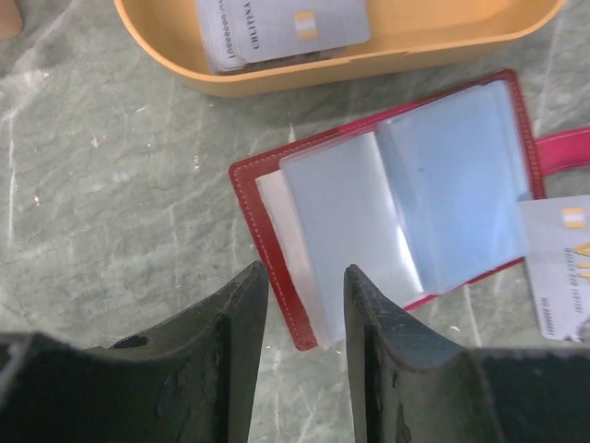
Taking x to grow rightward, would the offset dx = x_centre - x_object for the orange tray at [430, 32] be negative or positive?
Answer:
negative
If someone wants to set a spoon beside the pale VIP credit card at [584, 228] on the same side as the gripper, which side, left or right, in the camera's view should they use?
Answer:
left
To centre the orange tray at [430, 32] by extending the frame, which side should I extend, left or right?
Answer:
right
